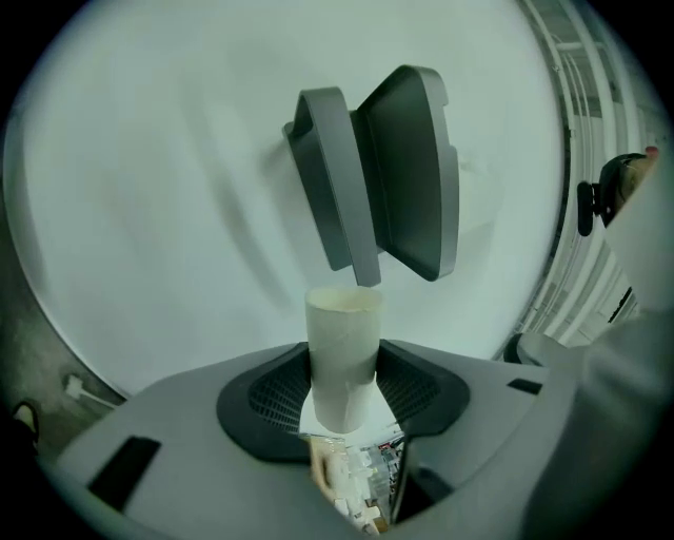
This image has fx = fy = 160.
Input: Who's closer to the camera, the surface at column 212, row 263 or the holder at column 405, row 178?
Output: holder at column 405, row 178
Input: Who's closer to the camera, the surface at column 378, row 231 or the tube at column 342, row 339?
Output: tube at column 342, row 339
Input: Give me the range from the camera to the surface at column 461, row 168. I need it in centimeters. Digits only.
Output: 17.6
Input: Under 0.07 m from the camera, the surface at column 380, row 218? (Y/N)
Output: N.
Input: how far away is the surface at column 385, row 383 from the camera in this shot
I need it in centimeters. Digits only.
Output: 7.8
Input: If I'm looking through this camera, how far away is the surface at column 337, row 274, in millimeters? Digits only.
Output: 194
